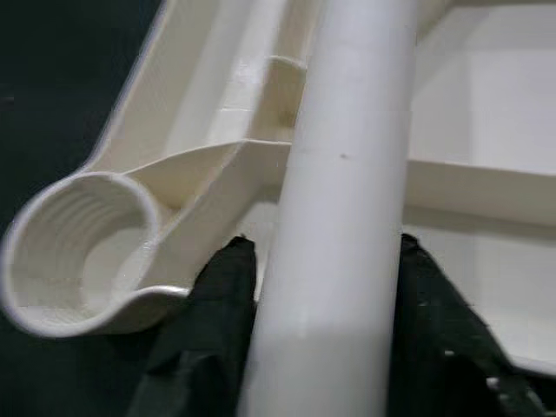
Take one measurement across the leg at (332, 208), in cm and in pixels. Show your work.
Actual size ≈ 2.8 cm
Edge pixels: (279, 204), (401, 215)
Apparent size = sqrt((401 - 279)^2 + (215 - 204)^2) = 122 px
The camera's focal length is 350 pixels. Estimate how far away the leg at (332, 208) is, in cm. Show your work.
Depth = focal length * actual size / apparent size = 350 * 2.8 / 122 = 8.0 cm
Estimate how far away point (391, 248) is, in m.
0.075
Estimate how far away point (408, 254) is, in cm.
8.2
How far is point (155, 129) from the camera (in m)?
0.159
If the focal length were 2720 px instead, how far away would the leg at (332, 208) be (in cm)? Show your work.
Depth = focal length * actual size / apparent size = 2720 * 2.8 / 122 = 62.4 cm
